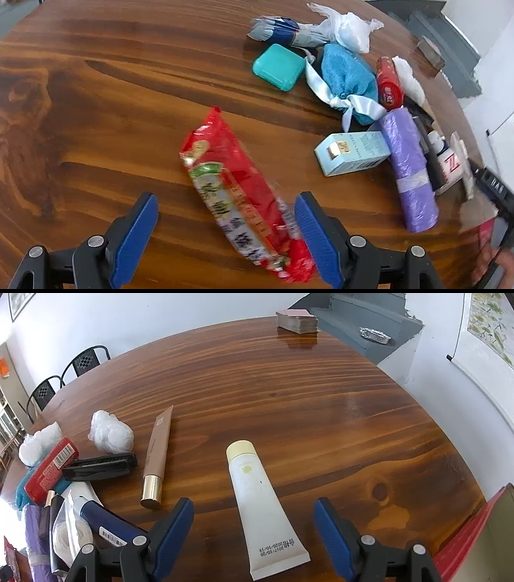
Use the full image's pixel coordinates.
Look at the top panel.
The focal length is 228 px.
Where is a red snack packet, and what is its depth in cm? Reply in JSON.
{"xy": [242, 197], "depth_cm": 11.5}
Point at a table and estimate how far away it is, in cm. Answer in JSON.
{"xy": [117, 66], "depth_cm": 17.8}
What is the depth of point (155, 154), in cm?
14.3
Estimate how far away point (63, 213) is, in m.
0.109
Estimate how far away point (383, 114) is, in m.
0.160
